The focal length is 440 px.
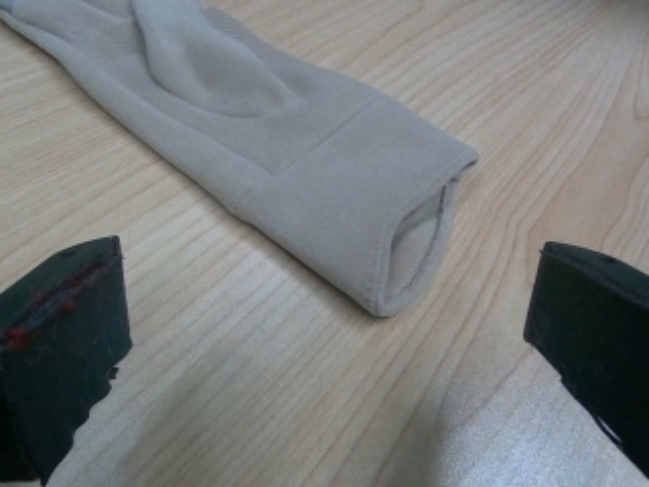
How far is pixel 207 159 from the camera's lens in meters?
0.163

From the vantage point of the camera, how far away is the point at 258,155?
0.168 metres

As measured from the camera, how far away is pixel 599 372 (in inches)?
3.10

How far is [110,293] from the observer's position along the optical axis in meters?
0.076

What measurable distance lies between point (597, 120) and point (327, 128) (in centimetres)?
12.7

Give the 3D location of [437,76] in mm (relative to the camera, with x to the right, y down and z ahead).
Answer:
(54, -82, 220)

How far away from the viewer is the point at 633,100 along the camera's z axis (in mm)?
226

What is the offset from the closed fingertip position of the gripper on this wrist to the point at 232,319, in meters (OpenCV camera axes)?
(-0.026, 0.014, 0.010)

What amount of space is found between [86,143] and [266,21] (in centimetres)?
12.5

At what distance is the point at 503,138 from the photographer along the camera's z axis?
19.4cm

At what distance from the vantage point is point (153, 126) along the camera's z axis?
0.171 metres

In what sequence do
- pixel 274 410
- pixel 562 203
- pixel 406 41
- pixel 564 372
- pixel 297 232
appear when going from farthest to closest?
pixel 406 41
pixel 562 203
pixel 297 232
pixel 274 410
pixel 564 372

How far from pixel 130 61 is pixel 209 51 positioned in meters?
0.037

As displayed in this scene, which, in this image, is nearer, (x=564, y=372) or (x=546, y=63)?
(x=564, y=372)

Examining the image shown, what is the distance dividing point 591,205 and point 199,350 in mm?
152

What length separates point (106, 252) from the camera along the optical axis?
77 mm

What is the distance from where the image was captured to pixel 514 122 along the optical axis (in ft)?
0.666

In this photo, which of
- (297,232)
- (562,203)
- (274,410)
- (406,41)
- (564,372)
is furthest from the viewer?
(406,41)

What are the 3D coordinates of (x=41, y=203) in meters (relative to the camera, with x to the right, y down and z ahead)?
(-0.095, -0.013, 0.140)

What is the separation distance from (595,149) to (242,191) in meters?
0.152

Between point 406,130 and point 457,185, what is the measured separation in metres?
0.029

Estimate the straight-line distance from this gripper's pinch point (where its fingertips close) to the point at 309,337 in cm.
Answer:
2.2

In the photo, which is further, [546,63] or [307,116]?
[546,63]

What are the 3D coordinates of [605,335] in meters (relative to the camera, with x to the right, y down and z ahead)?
(0.046, 0.015, 0.077)

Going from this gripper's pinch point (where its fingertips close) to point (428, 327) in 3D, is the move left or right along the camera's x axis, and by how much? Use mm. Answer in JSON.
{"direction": "right", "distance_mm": 31}

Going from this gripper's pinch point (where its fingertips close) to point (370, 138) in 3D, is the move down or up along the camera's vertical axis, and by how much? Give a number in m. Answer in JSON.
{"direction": "up", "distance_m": 0.048}

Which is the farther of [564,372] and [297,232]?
[297,232]
